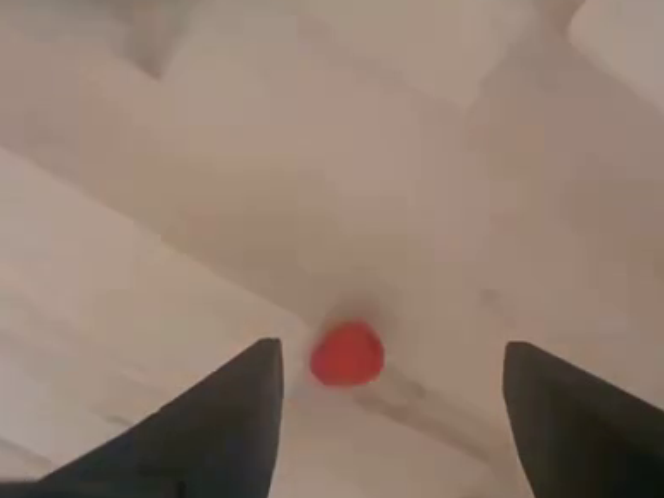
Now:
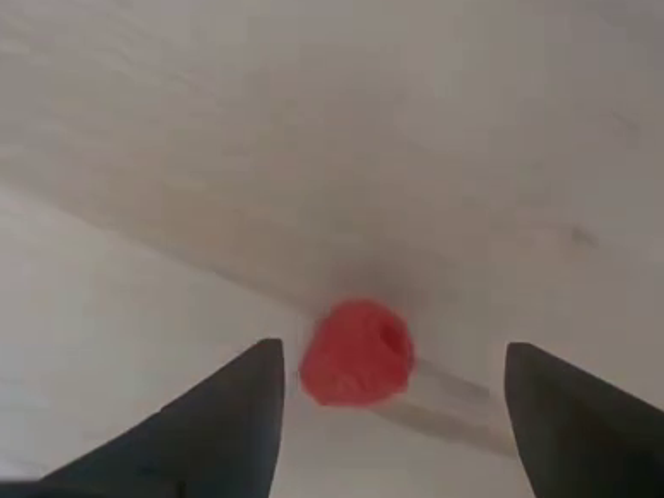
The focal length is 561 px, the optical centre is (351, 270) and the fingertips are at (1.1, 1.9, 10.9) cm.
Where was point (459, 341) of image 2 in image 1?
[414, 352]
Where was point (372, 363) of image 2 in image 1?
[358, 359]
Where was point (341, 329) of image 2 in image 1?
[341, 337]
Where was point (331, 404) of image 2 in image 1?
[328, 384]
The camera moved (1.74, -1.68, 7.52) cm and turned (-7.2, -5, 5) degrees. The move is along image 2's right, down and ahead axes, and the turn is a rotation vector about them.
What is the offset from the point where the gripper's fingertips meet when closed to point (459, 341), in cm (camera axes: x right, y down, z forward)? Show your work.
Same point in image 1: (414, 352)
Lens distortion: small
Without the rotation = (414, 352) rotated by (7.2, 5, -5) degrees = (467, 274)
Parallax in y = 274 − 341 = -67 px
Pixels from centre = 274 − 270 = 4 px
Depth = (focal length × move down − pixels from centre × move ahead) ÷ parallax = (561 × (-1.68) − 4 × 7.52) ÷ (-67) = (-942.48 − 30.08) ÷ (-67) = -972.56 ÷ (-67) = 14.5 cm
Right of the camera = (x − centre x) × depth ÷ focal length = (459 − 351) × 14.5 ÷ 561 = 2.8 cm
Down from the camera = (y − centre y) × depth ÷ focal length = (341 − 270) × 14.5 ÷ 561 = 1.8 cm
From the fingertips = (right, down, depth) − fingertips = (2.8, 1.8, 14.5) − (1.1, 1.9, 10.9) = (1.7, -0.1, 3.6) cm
Would closing now pinch that exact spot? no
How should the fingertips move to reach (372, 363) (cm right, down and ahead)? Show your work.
Same point in image 1: (358, 359)
Lens distortion: small
Without the rotation = (358, 359) rotated by (7.2, 5, -5) degrees = (411, 285)
Parallax in y = 285 − 363 = -78 px
Pixels from centre = 285 − 270 = 15 px
Depth = (focal length × move down − pixels from centre × move ahead) ÷ parallax = (561 × (-1.68) − 15 × 7.52) ÷ (-78) = (-942.48 − 112.8) ÷ (-78) = -1055.28 ÷ (-78) = 13.5 cm
Right of the camera = (x − centre x) × depth ÷ focal length = (372 − 351) × 13.5 ÷ 561 = 0.5 cm
Down from the camera = (y − centre y) × depth ÷ focal length = (363 − 270) × 13.5 ÷ 561 = 2.2 cm
From the fingertips = (right, down, depth) − fingertips = (0.5, 2.2, 13.5) − (1.1, 1.9, 10.9) = (-0.6, 0.3, 2.6) cm
Would closing now pinch that exact spot? no
